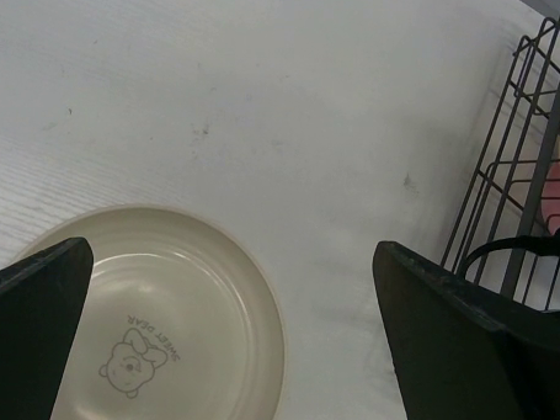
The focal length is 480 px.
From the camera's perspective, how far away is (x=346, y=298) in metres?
0.389

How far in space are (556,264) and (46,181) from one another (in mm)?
485

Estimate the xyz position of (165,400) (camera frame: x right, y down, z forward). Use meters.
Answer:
(-0.076, 0.125, 0.316)

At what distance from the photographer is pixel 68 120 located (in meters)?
0.309

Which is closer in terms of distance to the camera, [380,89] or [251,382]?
[251,382]

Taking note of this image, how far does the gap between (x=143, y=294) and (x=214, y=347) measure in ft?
0.205

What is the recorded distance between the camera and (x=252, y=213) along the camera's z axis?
0.362 meters

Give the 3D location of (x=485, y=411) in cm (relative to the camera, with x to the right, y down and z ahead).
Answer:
(3.5, 3.4, 8.4)

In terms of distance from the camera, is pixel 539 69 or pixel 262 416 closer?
pixel 262 416

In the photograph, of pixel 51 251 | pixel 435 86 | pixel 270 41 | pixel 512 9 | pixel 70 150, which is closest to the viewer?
pixel 51 251

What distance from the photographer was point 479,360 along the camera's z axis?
0.281 ft

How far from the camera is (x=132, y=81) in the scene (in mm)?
332

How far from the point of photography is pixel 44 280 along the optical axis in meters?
0.115

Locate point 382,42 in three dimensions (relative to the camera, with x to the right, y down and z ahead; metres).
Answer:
(0.093, -0.153, 0.440)

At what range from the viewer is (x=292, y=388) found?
35.9cm

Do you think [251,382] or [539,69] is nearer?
[251,382]

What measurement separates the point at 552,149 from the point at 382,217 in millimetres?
134

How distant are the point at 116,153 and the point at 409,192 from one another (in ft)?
0.828

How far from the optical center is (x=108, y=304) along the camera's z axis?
12.05 inches

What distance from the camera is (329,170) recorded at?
397mm

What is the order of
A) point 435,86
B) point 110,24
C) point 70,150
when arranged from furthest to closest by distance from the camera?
point 435,86, point 110,24, point 70,150

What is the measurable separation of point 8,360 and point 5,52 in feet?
0.878

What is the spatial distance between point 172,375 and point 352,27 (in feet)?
1.058
